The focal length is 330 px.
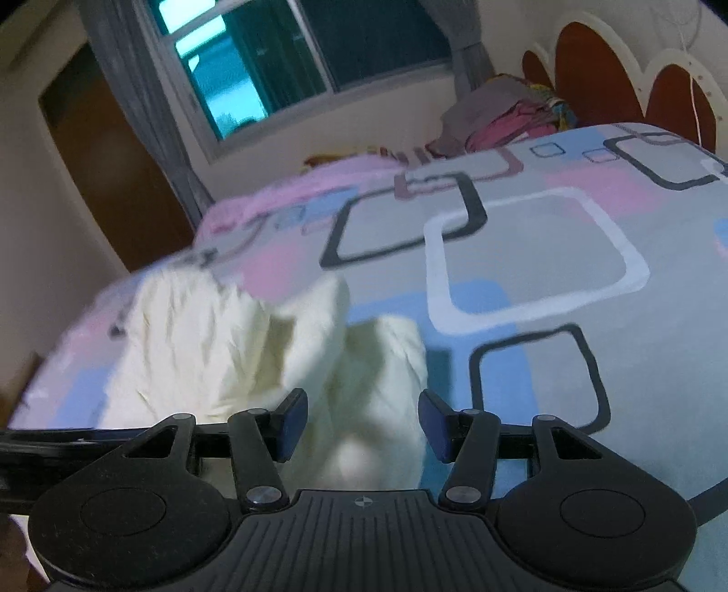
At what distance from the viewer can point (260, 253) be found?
2.010ft

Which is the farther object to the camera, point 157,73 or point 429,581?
point 157,73

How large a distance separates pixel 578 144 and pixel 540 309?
48.9 centimetres

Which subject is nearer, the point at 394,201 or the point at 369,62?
the point at 394,201

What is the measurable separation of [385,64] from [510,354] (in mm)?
1940

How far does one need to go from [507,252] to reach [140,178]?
2.43 meters

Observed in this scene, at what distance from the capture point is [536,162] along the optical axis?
507mm

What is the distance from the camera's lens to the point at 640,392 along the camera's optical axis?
18.2 cm

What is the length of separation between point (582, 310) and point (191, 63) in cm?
236.9

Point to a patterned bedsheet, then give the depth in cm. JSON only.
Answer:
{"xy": [537, 255], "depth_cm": 33.3}

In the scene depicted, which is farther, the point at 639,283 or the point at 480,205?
the point at 480,205

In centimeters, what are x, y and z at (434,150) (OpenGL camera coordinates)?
(37.5, 83.2, -155.8)

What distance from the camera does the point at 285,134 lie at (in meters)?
1.78

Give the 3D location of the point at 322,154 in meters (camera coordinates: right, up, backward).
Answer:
(-0.206, 0.852, -1.674)

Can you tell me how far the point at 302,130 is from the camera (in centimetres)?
176.9

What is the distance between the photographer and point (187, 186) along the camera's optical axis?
1839mm

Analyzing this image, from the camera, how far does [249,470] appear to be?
0.07m

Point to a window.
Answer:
[291, 59]

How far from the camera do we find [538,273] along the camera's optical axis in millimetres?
314
